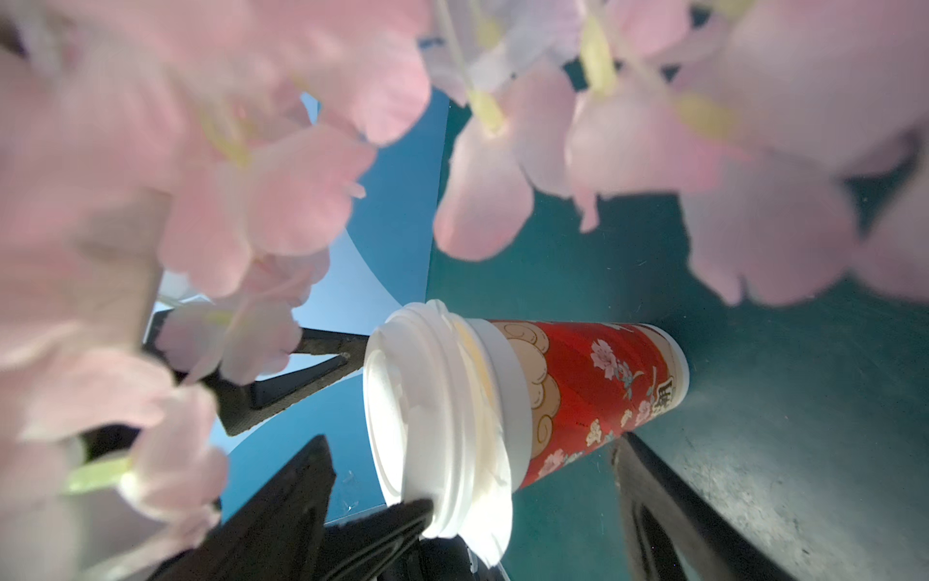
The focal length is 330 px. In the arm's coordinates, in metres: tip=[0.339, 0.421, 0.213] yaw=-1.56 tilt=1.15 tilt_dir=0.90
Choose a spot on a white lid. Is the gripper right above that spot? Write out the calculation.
White lid: pixel (401, 401)
Spot straight below the gripper: (751, 400)
Gap right in the image ≈ -0.038 m
Gap up in the image ≈ 0.011 m
Image right, in the arm's axes = (cos(yaw), sin(yaw)) = (cos(-1.56), sin(-1.56)) = (0.011, -1.000)
Image up, in the arm's axes = (-sin(yaw), cos(yaw)) = (1.000, 0.011)
Move = gap right * image right + gap up * image up = -0.038 * (0.011, -1.000) + 0.011 * (1.000, 0.011) = (0.011, 0.038) m
Goal = tip + move = (0.339, 0.421) + (0.011, 0.038) = (0.350, 0.459) m
Distance to move = sqrt(0.011^2 + 0.038^2) = 0.040 m
Lined up (within 0.02 m)? 0.040 >= 0.02, so no
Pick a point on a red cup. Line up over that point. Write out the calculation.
Red cup: pixel (594, 391)
Spot straight below the gripper: (751, 400)
Gap right in the image ≈ -0.026 m
Gap up in the image ≈ 0.009 m
Image right, in the arm's axes = (cos(yaw), sin(yaw)) = (cos(-1.56), sin(-1.56)) = (0.011, -1.000)
Image up, in the arm's axes = (-sin(yaw), cos(yaw)) = (1.000, 0.011)
Move = gap right * image right + gap up * image up = -0.026 * (0.011, -1.000) + 0.009 * (1.000, 0.011) = (0.009, 0.026) m
Goal = tip + move = (0.339, 0.421) + (0.009, 0.026) = (0.348, 0.447) m
Distance to move = sqrt(0.009^2 + 0.026^2) = 0.028 m
Lined up before moving (within 0.02 m)? 0.028 >= 0.02, so no
